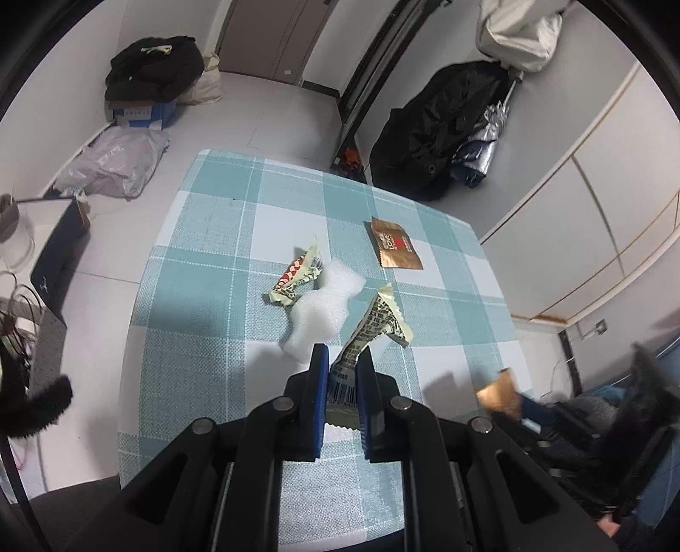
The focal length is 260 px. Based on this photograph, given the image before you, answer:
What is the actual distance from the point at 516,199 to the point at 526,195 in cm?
2.5

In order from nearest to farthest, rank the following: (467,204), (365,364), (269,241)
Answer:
(365,364)
(269,241)
(467,204)

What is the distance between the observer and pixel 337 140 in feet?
4.33

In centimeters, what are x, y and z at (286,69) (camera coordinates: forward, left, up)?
(162.7, 46.1, 190.4)

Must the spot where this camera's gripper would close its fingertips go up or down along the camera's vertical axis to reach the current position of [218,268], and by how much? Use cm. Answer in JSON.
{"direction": "up", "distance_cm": 5.1}

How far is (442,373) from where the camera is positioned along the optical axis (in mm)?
225

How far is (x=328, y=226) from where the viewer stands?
261mm

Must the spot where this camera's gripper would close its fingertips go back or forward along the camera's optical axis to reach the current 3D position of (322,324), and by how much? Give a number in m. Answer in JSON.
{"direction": "forward", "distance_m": 0.047}

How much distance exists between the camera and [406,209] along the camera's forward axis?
0.34 metres

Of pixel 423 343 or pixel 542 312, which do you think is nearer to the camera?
pixel 423 343

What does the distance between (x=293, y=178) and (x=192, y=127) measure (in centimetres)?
111.5

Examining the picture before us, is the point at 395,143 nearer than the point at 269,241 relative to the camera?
No

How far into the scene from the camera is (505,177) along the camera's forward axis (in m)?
0.42

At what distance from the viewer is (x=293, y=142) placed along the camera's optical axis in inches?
44.70

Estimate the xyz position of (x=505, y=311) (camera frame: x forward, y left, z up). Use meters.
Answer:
(0.324, -0.240, -0.032)

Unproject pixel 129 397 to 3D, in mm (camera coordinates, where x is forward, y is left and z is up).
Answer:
(112, 129, -66)

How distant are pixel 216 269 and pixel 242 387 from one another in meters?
0.09

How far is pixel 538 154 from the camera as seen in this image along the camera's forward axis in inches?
13.59

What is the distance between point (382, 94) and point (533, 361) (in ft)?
4.87

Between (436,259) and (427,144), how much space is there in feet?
1.10

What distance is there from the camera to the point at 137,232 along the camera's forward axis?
57.6 centimetres

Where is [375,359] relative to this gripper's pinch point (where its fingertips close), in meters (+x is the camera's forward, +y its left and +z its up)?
(0.074, -0.029, -0.021)

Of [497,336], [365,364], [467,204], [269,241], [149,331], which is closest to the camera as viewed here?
[365,364]

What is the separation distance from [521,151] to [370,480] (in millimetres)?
592

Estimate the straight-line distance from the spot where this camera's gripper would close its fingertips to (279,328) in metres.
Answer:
0.07

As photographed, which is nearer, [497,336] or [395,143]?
[497,336]

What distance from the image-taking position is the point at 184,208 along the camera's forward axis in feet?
0.65
